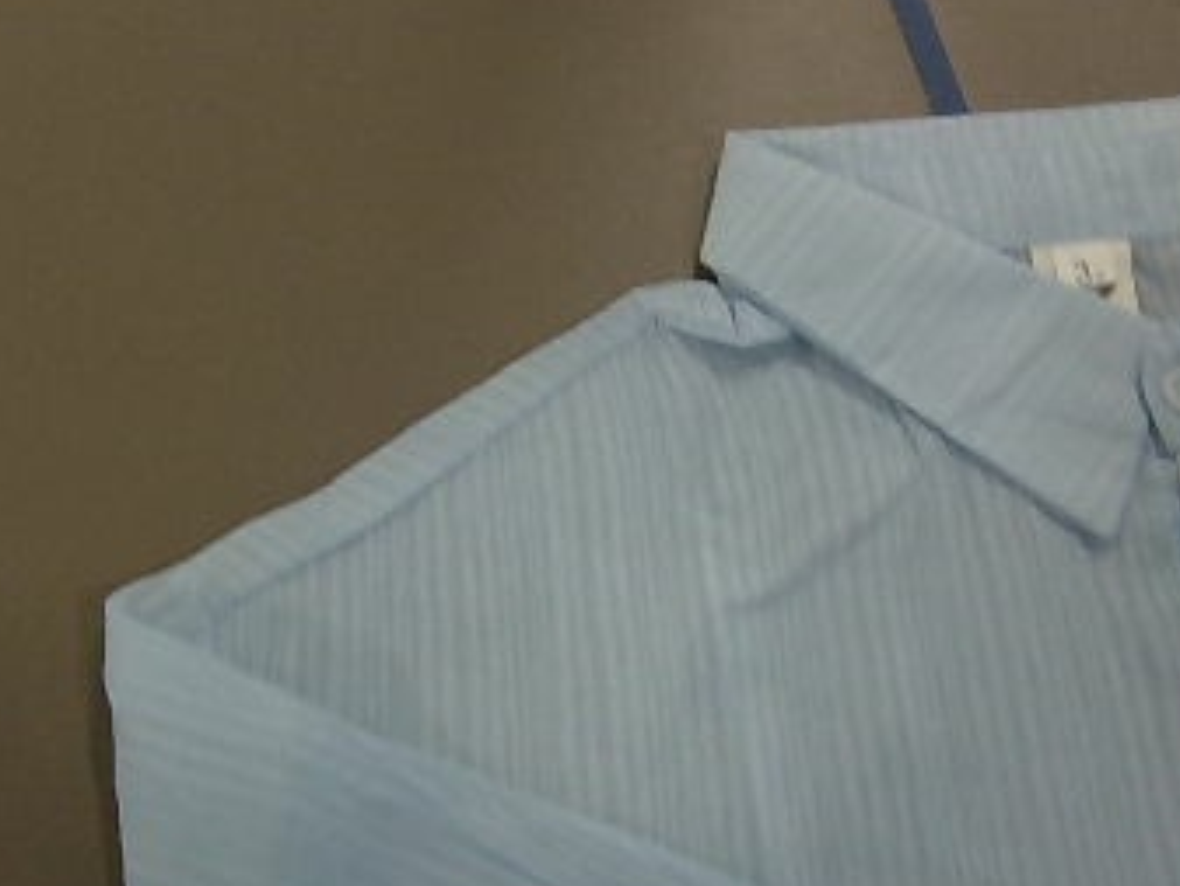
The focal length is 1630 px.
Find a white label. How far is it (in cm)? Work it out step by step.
Pixel: (1097, 264)
Edge pixels: (1045, 274), (1132, 274)
Size in pixels = 1132 - 1045 = 87 px
True size ~ 2.3 cm
Distance from the camera = focal length * true size / size in pixels = 1630 * 2.3 / 87 = 43.1 cm
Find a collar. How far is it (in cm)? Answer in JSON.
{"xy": [870, 236], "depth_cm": 43.4}
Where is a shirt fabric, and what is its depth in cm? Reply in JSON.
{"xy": [901, 660], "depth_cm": 38.8}
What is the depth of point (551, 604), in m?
0.397
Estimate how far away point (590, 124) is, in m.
0.448
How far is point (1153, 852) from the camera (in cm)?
37.2
